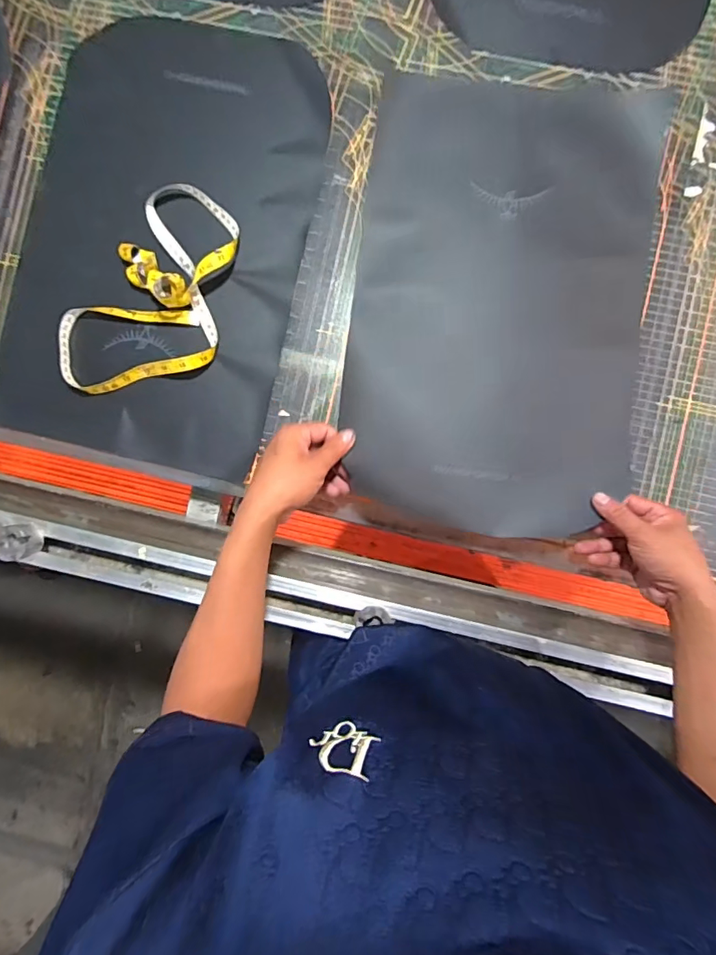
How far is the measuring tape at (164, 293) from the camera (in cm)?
54.4
